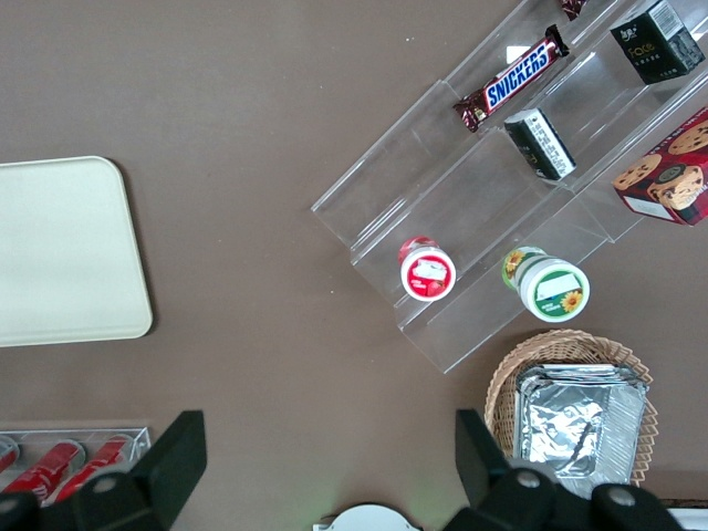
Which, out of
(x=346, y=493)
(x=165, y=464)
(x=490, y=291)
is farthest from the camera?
(x=346, y=493)

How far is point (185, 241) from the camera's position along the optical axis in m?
0.609

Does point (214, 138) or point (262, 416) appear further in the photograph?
point (262, 416)

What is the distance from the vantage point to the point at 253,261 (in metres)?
0.614

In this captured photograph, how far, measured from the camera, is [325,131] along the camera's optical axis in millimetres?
565

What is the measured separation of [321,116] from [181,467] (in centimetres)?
50.0

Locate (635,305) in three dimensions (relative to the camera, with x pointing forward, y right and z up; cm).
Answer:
(62.0, 38.5, -6.1)

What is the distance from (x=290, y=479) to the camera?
2.329ft

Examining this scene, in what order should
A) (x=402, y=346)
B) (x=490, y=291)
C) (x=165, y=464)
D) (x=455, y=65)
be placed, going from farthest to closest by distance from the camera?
(x=402, y=346) → (x=490, y=291) → (x=455, y=65) → (x=165, y=464)

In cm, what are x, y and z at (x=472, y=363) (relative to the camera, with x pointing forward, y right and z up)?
(65.1, 16.6, -15.0)

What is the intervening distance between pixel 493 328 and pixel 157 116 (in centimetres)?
51.3

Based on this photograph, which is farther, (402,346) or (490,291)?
(402,346)

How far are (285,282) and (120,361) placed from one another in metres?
0.285

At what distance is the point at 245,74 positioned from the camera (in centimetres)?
55.0

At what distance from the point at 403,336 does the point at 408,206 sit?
0.191 m

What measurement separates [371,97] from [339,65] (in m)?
0.054

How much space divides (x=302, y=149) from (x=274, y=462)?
0.488m

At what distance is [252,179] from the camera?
22.97 inches

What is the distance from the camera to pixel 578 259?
54.5cm

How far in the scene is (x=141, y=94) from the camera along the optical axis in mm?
561

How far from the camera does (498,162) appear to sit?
57.3 centimetres

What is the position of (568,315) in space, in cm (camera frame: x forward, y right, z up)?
(37.5, 17.7, -4.6)

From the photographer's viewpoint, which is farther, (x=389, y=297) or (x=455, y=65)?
(x=389, y=297)
